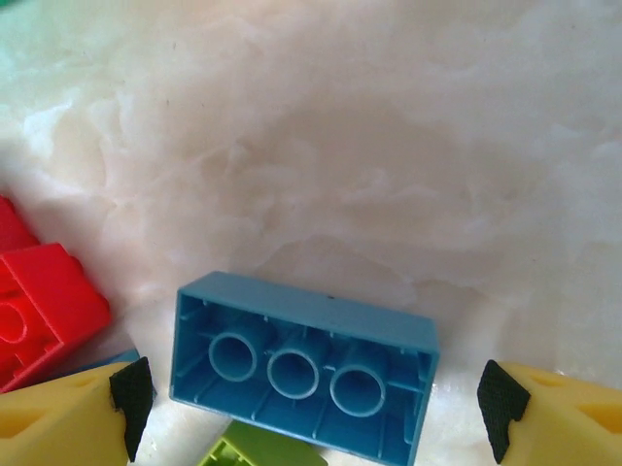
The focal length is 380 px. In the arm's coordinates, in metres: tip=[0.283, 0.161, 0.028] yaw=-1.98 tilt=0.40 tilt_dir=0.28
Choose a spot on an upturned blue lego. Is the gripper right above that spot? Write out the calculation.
Upturned blue lego: at (303, 363)
Spot straight below the gripper: (315, 378)
Offset right in the image ≈ -0.004 m
Offset up in the image ≈ 0.000 m
Image right, in the arm's axes = (cos(yaw), sin(yaw)) = (cos(-1.98), sin(-1.98)) = (-0.398, -0.917)
Image up, in the arm's axes = (-sin(yaw), cos(yaw)) = (0.917, -0.398)
Move = offset right × image right + offset up × image up = -0.004 × (-0.398, -0.917) + 0.000 × (0.917, -0.398) = (0.002, 0.004) m
New position = tip + move = (0.283, 0.161) + (0.002, 0.004) = (0.285, 0.165) m
Distance to move = √(0.002² + 0.004²) = 0.004 m
Lined up (within 0.02 m)? 0.004 < 0.02, so yes
